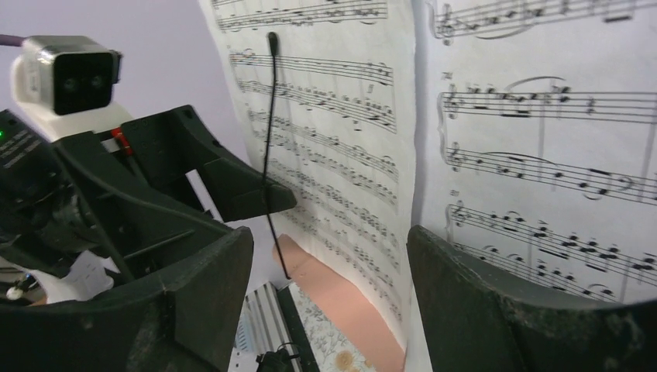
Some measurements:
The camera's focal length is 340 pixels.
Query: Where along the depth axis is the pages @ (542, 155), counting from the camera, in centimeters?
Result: It's roughly 9 centimeters from the lens.
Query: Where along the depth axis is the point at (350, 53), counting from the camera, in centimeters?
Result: It's roughly 14 centimeters from the lens.
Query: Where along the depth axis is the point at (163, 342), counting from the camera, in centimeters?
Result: It's roughly 7 centimeters from the lens.
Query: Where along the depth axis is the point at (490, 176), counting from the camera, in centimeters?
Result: It's roughly 11 centimeters from the lens.
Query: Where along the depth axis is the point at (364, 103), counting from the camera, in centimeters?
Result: It's roughly 15 centimeters from the lens.
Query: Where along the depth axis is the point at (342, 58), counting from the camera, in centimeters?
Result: It's roughly 15 centimeters from the lens.
